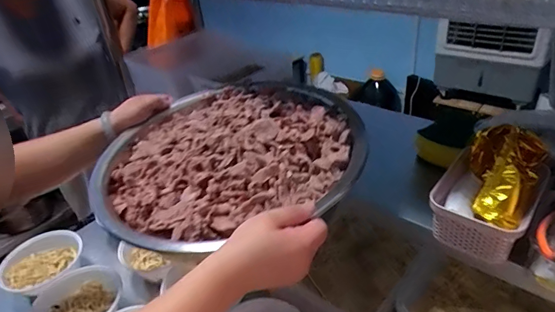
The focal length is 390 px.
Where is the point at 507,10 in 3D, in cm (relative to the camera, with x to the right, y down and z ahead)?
(20.0, -12.7, 34.0)

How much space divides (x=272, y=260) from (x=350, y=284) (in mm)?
414

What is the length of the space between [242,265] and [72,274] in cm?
58.8

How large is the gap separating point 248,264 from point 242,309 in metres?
0.354

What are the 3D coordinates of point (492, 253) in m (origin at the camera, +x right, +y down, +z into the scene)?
(0.259, 0.118, 0.471)

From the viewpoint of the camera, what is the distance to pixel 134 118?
0.625 m

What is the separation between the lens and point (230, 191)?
478 millimetres

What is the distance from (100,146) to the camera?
0.644 metres

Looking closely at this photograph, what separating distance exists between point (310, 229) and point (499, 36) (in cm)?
177.5

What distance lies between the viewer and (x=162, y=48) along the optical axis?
91.3cm

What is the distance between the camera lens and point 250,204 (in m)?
0.460

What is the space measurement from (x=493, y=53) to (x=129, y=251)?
5.858ft

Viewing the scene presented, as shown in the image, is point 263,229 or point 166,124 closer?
point 263,229

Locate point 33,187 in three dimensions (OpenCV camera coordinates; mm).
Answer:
(-414, 54, 661)

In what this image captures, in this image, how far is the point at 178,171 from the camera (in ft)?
1.680

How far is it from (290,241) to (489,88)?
192.3 centimetres

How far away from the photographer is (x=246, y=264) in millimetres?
371

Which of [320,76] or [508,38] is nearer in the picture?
[508,38]

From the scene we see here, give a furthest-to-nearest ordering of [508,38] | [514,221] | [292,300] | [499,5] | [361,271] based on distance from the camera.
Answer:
1. [508,38]
2. [361,271]
3. [292,300]
4. [514,221]
5. [499,5]

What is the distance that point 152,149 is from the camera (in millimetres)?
587

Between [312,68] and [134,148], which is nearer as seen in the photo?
[134,148]

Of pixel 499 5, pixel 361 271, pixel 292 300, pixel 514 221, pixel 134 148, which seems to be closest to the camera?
pixel 499 5

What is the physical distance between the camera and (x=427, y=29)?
2226 millimetres
